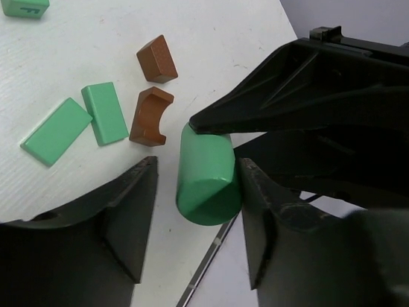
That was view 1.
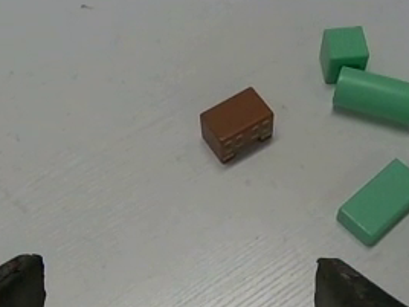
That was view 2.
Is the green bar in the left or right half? right
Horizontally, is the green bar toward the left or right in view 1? left
